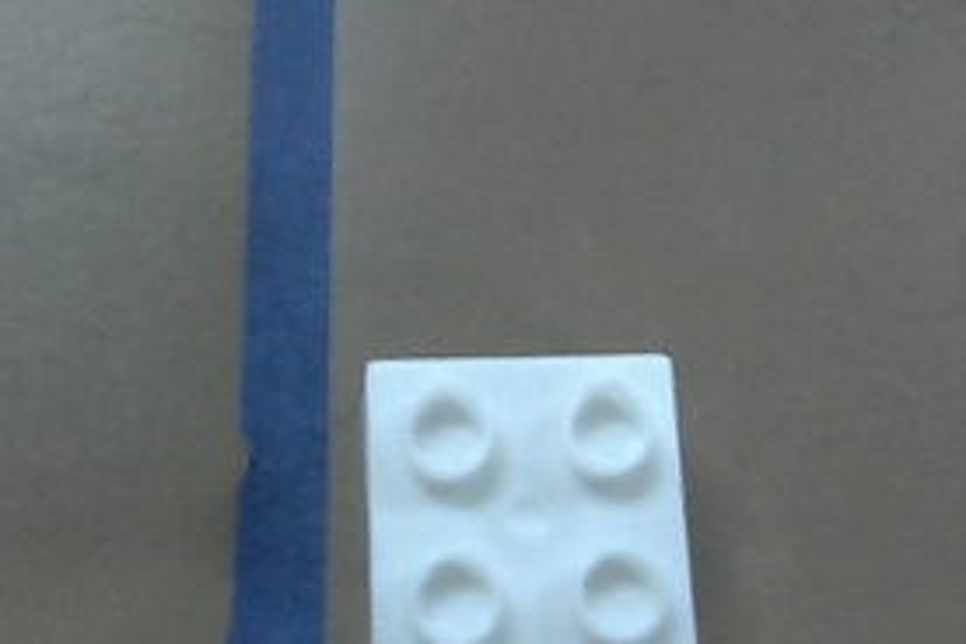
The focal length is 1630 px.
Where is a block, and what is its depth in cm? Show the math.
Position in the image: (526, 474)
Opposite edges: (373, 527), (684, 515)
Span in pixels = √((684 − 373)² + (527 − 515)²) = 311 px
True span ≈ 3.1 cm
Depth = focal length × true span ÷ span in pixels = 1630 × 3.1 ÷ 311 = 16.2 cm
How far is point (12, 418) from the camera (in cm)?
18.1
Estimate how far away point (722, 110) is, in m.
0.20
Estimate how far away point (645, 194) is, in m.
0.19
